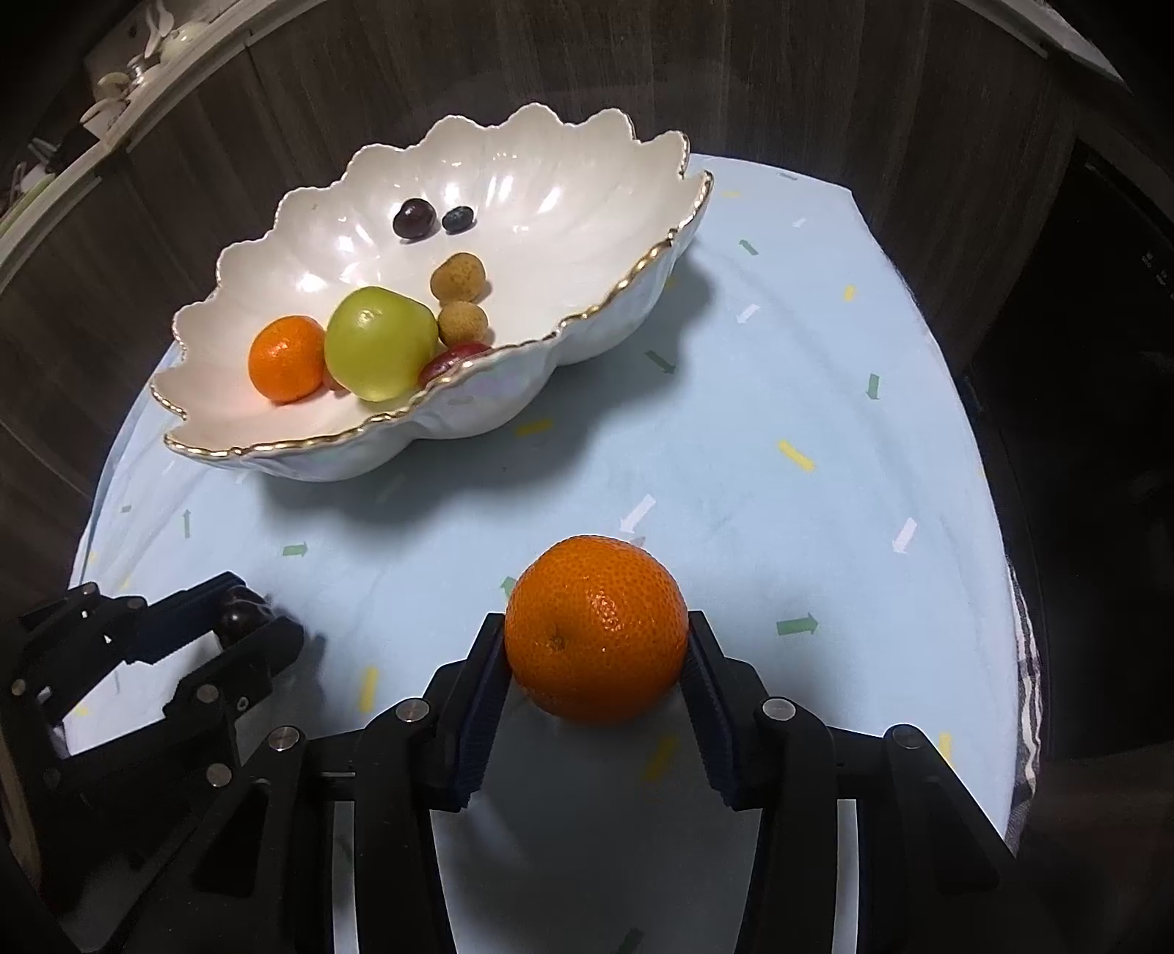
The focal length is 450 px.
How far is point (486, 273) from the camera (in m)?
0.220
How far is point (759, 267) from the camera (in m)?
0.206
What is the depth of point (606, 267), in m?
0.198
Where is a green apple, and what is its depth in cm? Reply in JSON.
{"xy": [381, 336], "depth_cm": 14.8}
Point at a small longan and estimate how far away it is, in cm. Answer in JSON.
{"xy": [462, 323], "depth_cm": 17.5}
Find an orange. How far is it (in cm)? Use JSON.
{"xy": [596, 621], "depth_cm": 9.5}
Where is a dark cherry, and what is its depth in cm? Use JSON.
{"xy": [413, 220], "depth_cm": 23.4}
